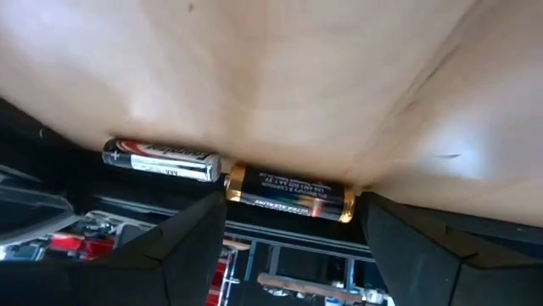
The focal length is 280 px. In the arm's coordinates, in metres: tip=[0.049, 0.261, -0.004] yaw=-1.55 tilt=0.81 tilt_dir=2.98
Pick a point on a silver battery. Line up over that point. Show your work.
Silver battery: at (161, 160)
Spot straight below the gripper: (302, 180)
Offset right in the picture ≈ -0.051 m
Offset up in the picture ≈ 0.019 m
Picture right, in the arm's axes = (cos(yaw), sin(yaw)) = (cos(-1.55), sin(-1.55)) = (0.021, -1.000)
Picture up, in the arm's axes = (-sin(yaw), cos(yaw)) = (1.000, 0.021)
Move = offset right × picture right + offset up × picture up = -0.051 × (0.021, -1.000) + 0.019 × (1.000, 0.021) = (0.018, 0.051) m
New position = tip + move = (0.049, 0.261) + (0.018, 0.051) = (0.067, 0.312) m
Length of the move = √(0.018² + 0.051²) = 0.054 m
Lined up already (within 0.02 m)? 0.054 ≥ 0.02, so no
